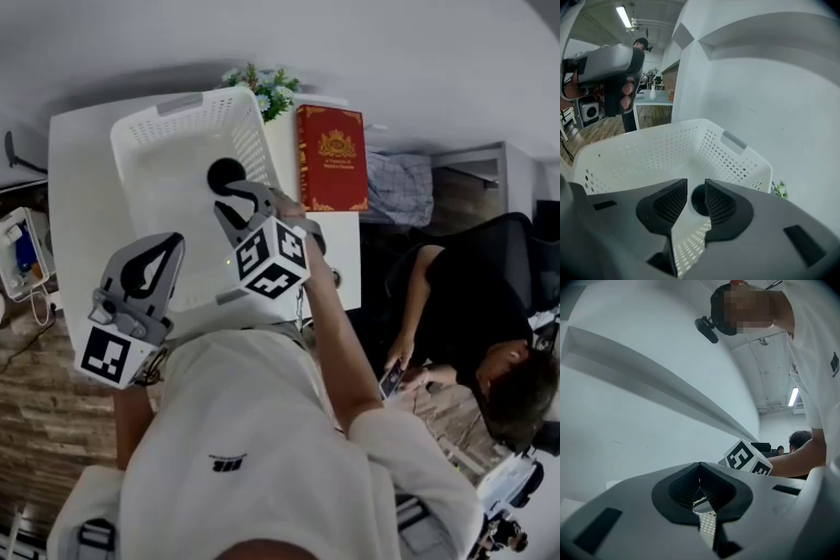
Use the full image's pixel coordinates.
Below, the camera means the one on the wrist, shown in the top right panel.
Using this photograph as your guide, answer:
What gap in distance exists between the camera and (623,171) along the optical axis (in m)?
0.158

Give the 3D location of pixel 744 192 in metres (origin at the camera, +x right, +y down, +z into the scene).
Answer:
(0.044, 0.051, 0.068)

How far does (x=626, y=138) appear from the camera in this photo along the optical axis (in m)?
0.132

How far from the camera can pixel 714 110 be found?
26.13 inches

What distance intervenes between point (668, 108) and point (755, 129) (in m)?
2.473

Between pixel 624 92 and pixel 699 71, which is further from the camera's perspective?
pixel 699 71

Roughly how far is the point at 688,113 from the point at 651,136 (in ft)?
2.654

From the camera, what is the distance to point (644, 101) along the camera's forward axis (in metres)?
1.014

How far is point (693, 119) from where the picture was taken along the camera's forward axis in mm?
248

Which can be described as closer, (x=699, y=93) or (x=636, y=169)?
(x=636, y=169)

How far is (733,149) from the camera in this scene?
0.789 feet

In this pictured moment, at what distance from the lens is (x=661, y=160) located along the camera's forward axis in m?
0.240

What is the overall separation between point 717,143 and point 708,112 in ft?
1.758

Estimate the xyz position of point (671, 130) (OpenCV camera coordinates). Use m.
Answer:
(-0.075, -0.025, 0.207)

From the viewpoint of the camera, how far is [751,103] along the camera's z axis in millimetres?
383

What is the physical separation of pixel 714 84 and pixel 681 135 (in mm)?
616

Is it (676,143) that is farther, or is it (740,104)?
(740,104)
